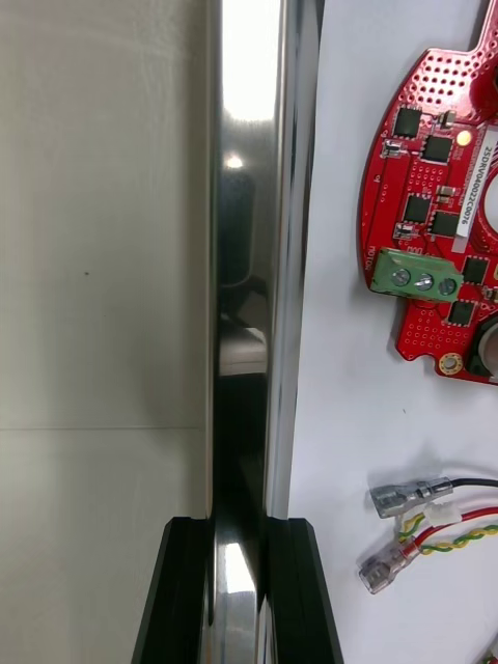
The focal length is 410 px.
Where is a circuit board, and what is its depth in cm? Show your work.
Pixel: (437, 209)
Endpoints: (427, 49), (427, 356)
Apparent span = 356 − 49 = 307 px
True span ≈ 7.6 cm
Distance from the camera = focal length × true span / apparent span = 410 × 7.6 / 307 = 10.1 cm
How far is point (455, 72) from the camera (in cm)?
9.5
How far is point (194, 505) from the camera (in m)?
0.129
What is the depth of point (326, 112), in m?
0.103
